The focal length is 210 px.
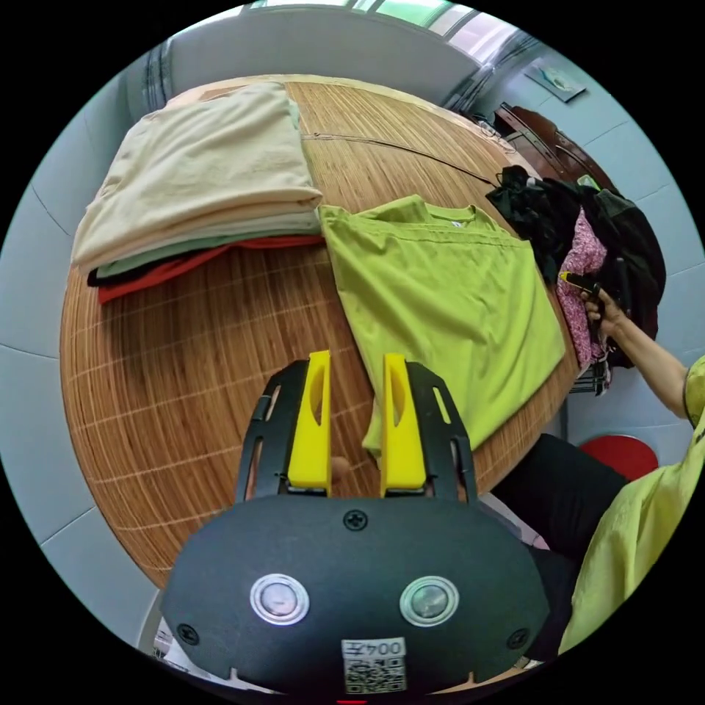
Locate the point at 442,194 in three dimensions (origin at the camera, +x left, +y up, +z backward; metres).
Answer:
(-0.200, 0.381, -0.362)

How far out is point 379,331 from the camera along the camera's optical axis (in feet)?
0.835

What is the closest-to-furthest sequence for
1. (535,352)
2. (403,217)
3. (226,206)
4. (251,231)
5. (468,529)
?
(468,529), (226,206), (251,231), (403,217), (535,352)

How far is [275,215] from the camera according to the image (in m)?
0.192

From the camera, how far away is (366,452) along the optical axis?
24.0 centimetres

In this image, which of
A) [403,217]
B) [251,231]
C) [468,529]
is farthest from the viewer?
[403,217]

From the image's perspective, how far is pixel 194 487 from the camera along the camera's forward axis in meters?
0.169

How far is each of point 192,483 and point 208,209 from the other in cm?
29.6

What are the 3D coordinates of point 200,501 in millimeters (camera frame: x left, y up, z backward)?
(184, -167, -167)

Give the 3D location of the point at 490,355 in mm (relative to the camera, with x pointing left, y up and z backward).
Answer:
(-242, 8, -327)

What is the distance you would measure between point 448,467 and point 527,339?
48.6 cm

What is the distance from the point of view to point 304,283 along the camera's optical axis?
245 mm

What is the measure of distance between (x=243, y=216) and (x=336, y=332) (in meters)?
0.173

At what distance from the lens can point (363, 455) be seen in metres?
0.239

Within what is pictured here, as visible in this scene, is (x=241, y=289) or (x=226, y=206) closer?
(x=226, y=206)

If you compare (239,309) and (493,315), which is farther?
(493,315)

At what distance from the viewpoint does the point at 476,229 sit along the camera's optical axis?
369 millimetres

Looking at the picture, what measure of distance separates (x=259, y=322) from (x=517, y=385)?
464mm

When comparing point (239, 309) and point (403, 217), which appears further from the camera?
point (403, 217)

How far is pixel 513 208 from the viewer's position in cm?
45.6

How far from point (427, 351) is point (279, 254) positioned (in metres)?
0.237

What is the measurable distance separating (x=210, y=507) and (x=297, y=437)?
0.755ft

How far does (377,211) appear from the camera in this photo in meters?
0.274
